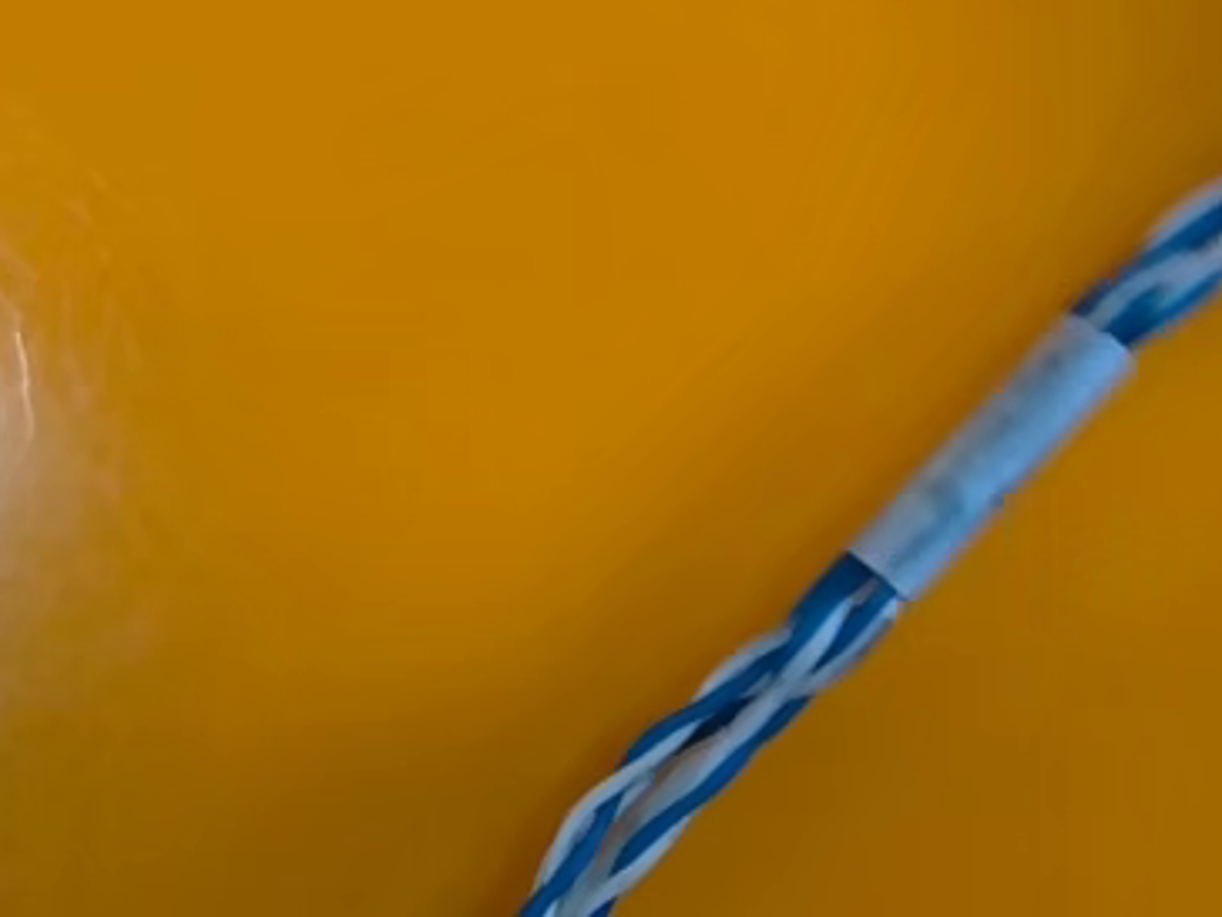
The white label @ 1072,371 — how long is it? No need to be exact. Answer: I'd guess 2 centimeters.
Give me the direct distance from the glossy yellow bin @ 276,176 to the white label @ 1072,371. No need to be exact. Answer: Straight line: 5 centimeters.
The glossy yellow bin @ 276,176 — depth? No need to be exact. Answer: That's 9 centimeters.
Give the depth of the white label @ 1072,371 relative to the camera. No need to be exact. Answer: Roughly 9 centimeters from the viewpoint.
